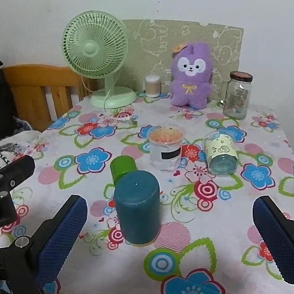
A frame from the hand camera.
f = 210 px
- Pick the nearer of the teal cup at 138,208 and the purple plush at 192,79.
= teal cup
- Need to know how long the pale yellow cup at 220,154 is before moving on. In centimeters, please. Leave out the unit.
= 9.4
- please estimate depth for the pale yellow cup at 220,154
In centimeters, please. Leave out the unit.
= 39.4
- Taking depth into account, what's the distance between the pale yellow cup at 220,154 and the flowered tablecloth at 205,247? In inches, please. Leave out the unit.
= 7.0
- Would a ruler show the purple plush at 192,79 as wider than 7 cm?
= yes
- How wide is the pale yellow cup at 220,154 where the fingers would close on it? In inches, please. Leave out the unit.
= 2.5
